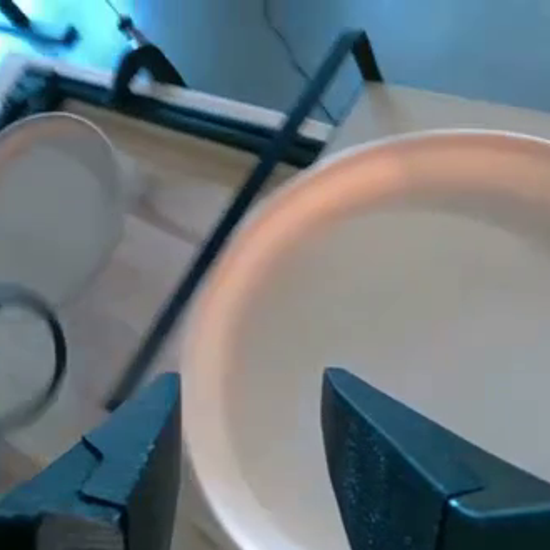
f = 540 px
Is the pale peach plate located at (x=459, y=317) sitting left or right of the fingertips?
Right.
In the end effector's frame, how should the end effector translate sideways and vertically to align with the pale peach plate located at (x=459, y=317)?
The sideways and vertical offset from the gripper's axis to the pale peach plate located at (x=459, y=317) is 8.9 centimeters to the right and 2.3 centimeters down.
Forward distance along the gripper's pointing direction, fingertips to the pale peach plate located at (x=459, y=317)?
The pale peach plate located at (x=459, y=317) is 9.6 centimeters ahead.
